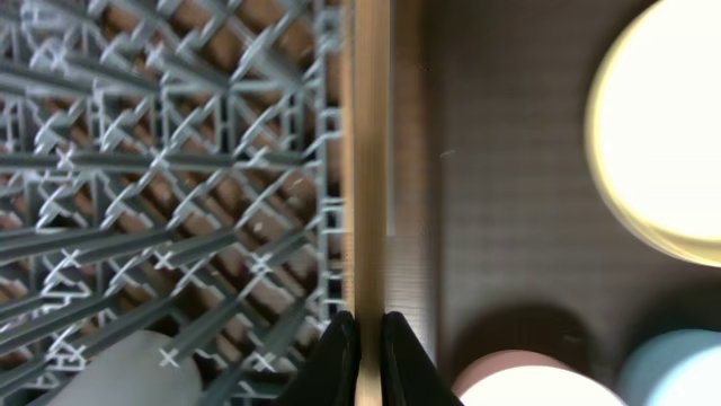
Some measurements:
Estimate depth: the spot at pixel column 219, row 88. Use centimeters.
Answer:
Depth: 24.6 cm.
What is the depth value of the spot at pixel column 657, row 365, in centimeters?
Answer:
23.3 cm or so.
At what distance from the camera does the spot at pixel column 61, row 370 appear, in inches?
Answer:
Close to 11.3 in.
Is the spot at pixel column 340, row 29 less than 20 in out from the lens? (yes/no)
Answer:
Yes
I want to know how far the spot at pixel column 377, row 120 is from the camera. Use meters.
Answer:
Roughly 0.083 m from the viewpoint.
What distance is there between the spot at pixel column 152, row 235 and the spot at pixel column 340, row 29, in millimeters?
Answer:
Approximately 195 mm.
